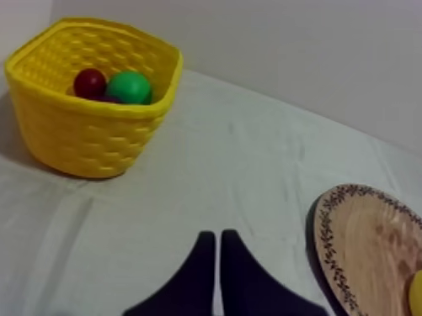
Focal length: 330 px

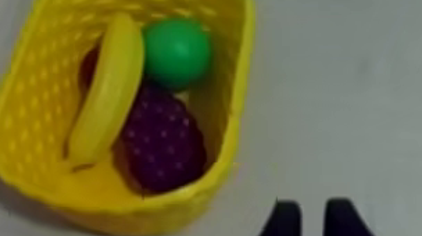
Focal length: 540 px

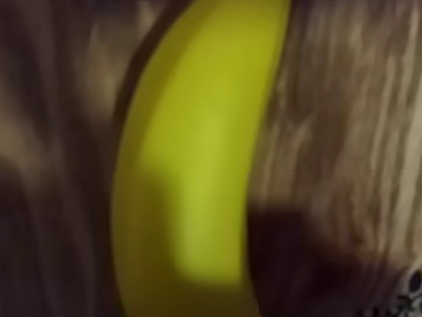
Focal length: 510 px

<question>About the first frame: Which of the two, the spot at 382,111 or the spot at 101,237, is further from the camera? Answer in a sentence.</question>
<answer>That would be the spot at 382,111.</answer>
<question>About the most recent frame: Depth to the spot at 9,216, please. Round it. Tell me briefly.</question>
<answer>Depth: 15 cm.</answer>
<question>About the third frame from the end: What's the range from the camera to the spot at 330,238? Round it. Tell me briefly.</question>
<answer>Roughly 38 cm.</answer>
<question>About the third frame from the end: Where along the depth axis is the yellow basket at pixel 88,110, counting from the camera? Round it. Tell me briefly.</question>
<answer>About 28 cm from the camera.</answer>
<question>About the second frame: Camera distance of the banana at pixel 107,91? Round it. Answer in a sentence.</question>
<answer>It's about 43 cm away.</answer>
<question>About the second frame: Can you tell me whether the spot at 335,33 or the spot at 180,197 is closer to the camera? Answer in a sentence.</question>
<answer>The spot at 180,197 is the nearer one.</answer>
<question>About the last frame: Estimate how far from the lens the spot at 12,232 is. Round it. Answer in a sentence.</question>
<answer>It's about 16 cm away.</answer>
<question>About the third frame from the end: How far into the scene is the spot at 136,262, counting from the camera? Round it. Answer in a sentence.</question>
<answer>I'd estimate 30 cm.</answer>
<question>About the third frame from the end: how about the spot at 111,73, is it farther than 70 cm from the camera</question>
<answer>no</answer>
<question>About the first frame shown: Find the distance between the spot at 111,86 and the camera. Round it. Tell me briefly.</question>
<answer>Roughly 41 cm from the viewpoint.</answer>
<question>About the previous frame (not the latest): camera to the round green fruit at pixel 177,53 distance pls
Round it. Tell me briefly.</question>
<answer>Somewhere near 46 cm.</answer>
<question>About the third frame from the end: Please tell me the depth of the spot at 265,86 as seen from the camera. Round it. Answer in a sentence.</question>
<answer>The depth is 67 cm.</answer>
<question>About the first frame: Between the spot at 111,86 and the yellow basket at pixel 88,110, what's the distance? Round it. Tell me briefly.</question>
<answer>Roughly 15 cm.</answer>
